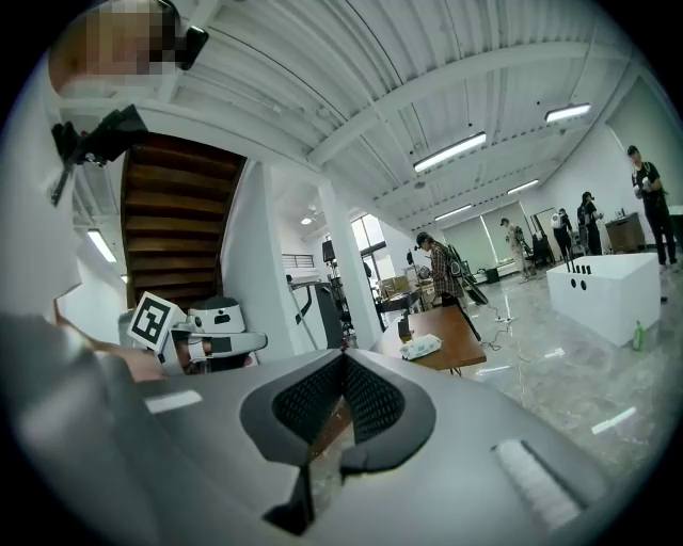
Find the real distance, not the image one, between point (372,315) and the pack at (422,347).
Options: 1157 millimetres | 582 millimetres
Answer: 1157 millimetres
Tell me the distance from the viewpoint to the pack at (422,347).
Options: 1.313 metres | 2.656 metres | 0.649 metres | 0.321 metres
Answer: 0.649 metres
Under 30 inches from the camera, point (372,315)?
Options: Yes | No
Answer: No
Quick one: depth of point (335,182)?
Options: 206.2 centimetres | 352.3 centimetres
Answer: 206.2 centimetres
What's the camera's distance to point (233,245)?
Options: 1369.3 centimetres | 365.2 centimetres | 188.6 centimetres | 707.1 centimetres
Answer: 188.6 centimetres
